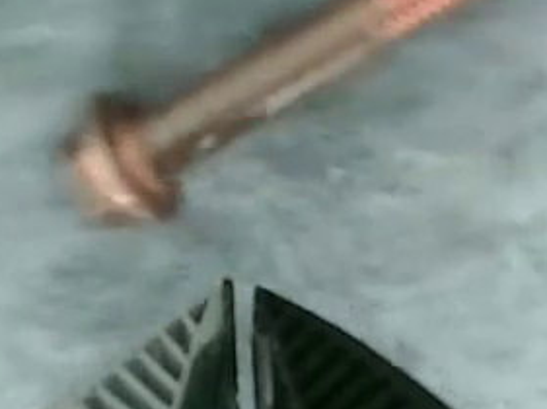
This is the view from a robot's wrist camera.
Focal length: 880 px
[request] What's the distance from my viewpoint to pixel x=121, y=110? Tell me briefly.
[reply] Around 0.131 meters.
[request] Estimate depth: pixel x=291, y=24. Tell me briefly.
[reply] The depth is 0.121 meters.
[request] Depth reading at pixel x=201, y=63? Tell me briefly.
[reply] About 0.126 meters.
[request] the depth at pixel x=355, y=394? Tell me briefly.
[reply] Depth: 0.105 meters.
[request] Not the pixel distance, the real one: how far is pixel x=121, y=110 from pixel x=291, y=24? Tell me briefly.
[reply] ~0.029 meters
